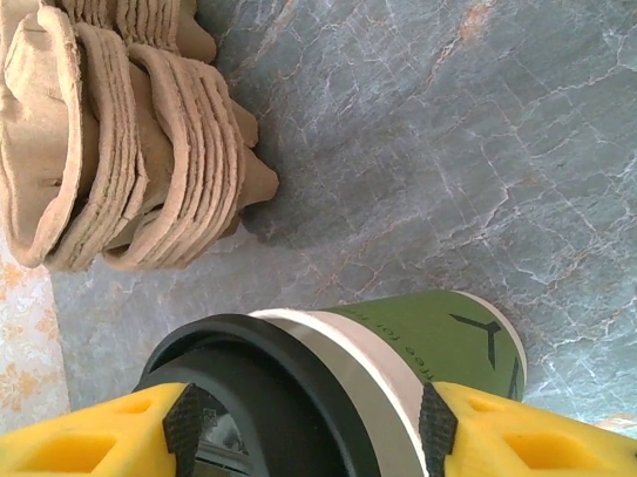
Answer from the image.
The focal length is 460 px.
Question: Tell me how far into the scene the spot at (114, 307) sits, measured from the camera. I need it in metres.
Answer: 0.437 metres

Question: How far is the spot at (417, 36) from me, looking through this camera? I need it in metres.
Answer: 0.209 metres

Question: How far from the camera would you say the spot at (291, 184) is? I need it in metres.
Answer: 0.269 metres

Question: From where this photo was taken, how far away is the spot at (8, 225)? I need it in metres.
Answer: 0.223 metres

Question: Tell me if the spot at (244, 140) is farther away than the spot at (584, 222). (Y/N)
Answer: Y

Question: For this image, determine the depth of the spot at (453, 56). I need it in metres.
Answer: 0.199 metres

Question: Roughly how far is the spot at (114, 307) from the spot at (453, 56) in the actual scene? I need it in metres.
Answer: 0.379 metres

